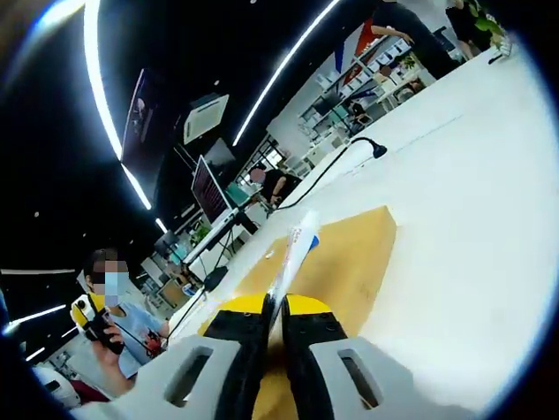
I want the one farther from the camera, the point at x=271, y=263 or the small board @ x=350, y=263. the point at x=271, y=263
Please report the distance between the lens and the point at x=228, y=309. about 8 cm
depth of the point at x=293, y=149 about 558 cm
How far into the scene is the point at x=310, y=264, counting from the camera? about 18 cm
Tell me how far into the scene the point at x=257, y=100 sits, measured from the camera. about 389 cm
In terms of distance from the camera, does the point at x=341, y=217 exceed the point at x=194, y=180? no
